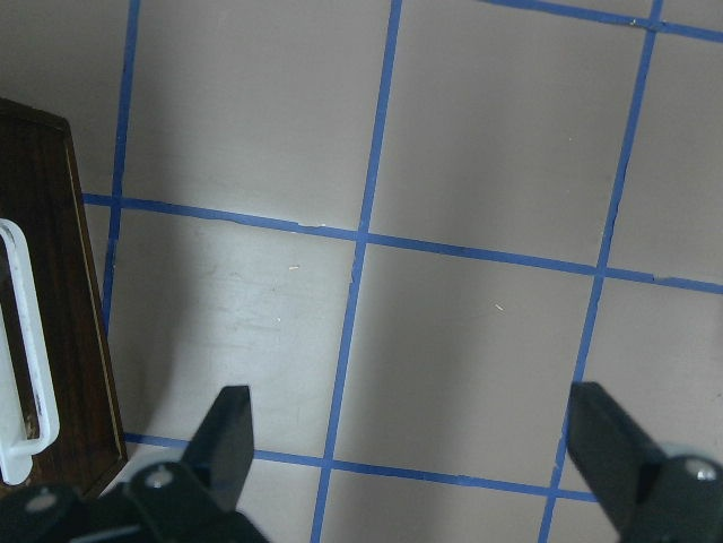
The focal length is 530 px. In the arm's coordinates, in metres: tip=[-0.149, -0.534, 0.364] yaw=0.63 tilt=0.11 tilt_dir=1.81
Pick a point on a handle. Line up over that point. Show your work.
Handle: pixel (16, 447)
Going straight down, the gripper lands at: (375, 271)
Offset right in the picture ~ -0.252 m
Offset up in the picture ~ -0.097 m
Picture right, in the arm's axes = (cos(yaw), sin(yaw)) = (cos(0.63), sin(0.63)) = (0.808, 0.589)
Picture up, in the arm's axes = (-sin(yaw), cos(yaw)) = (-0.589, 0.808)
Move = offset right * picture right + offset up * picture up = -0.252 * (0.808, 0.589) + (-0.097) * (-0.589, 0.808) = (-0.146, -0.227) m
Goal = tip + move = (-0.149, -0.534) + (-0.146, -0.227) = (-0.295, -0.761) m
Length of the move = sqrt((-0.146)**2 + (-0.227)**2) = 0.270 m
Lined up before moving (within 0.02 m)? 0.270 >= 0.02, so no
